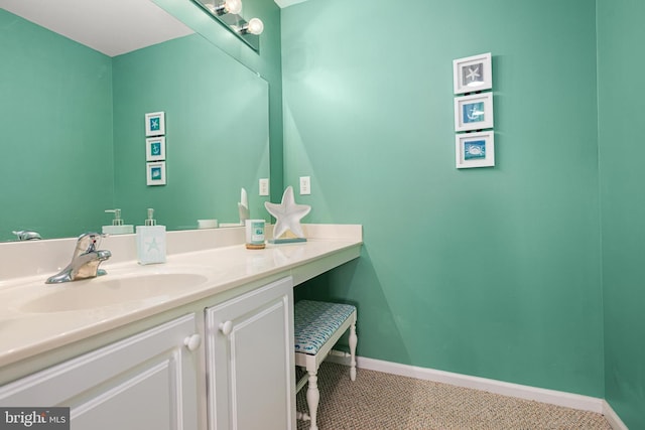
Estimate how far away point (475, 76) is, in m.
1.530
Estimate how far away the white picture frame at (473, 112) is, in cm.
152.6
